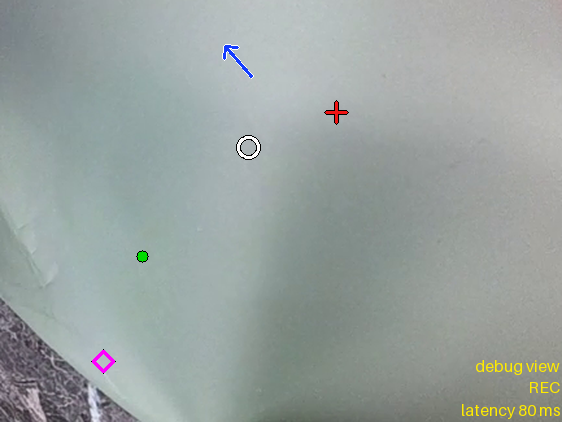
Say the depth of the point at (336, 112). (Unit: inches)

Around 2.6 inches.

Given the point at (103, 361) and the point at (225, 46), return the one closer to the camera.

The nearer one is the point at (225, 46).

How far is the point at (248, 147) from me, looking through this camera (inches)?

Maybe 3.0 inches.

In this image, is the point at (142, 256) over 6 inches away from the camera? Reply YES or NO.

NO

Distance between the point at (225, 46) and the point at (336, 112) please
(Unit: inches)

Approximately 0.9 inches.

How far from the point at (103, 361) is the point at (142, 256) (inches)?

They're about 1.6 inches apart.

